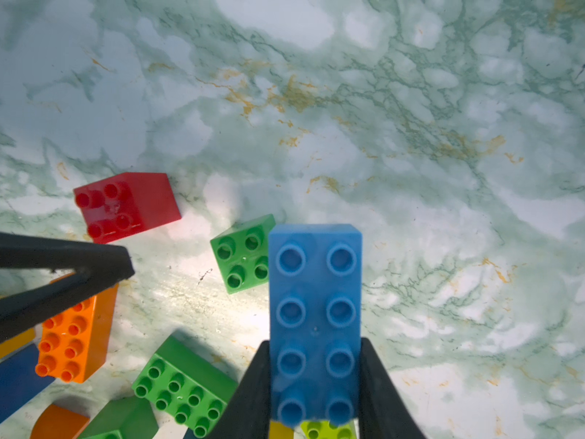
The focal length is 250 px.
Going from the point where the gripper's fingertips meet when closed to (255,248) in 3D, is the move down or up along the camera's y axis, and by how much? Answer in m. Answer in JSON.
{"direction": "up", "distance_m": 0.034}

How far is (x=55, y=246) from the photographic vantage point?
0.093m

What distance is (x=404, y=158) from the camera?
16.6cm

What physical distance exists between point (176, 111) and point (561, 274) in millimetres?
299

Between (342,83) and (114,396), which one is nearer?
(342,83)

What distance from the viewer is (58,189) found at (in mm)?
181

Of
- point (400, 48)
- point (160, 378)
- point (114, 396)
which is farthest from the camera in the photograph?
point (114, 396)

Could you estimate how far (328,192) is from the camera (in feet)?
0.562

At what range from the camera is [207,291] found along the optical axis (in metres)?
0.187

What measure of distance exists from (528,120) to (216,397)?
280 millimetres

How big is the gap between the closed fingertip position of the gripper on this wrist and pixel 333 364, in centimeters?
1.8

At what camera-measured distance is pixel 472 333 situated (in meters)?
0.182

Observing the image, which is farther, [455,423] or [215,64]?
[455,423]

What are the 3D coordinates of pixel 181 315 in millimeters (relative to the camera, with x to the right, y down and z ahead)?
(-83, 67, 190)

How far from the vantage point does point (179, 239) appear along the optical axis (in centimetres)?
18.2

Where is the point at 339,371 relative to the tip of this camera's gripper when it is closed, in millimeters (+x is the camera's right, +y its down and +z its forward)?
(10, -3, -17)

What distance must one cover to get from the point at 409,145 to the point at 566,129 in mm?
109

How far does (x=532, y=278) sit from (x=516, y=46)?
0.153m

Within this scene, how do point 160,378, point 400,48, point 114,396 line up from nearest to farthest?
point 400,48 < point 160,378 < point 114,396

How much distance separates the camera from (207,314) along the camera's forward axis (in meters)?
0.189

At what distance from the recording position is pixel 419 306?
0.181 metres

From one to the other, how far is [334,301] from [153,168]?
15.9 centimetres

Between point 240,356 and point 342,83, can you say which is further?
point 240,356

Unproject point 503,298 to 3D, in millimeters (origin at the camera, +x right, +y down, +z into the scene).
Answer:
(158, 55, 177)

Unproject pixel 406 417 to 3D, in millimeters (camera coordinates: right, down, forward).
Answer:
(28, 46, 60)

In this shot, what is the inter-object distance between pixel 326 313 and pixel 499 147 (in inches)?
6.84

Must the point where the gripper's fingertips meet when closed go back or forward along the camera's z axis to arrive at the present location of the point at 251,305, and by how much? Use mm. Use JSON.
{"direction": "forward", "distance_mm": 90}
